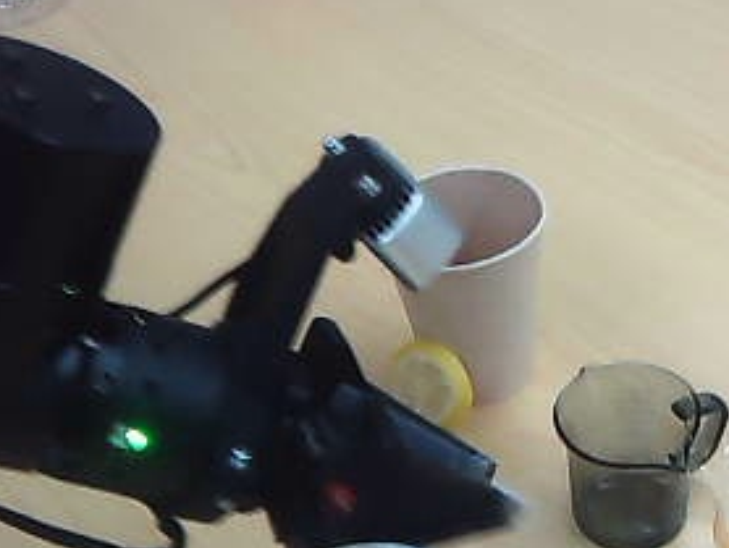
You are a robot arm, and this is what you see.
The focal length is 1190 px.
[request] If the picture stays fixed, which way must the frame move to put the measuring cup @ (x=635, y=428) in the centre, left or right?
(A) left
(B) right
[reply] B
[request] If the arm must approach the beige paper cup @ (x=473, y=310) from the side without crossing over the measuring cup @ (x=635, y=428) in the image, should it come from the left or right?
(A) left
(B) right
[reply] A
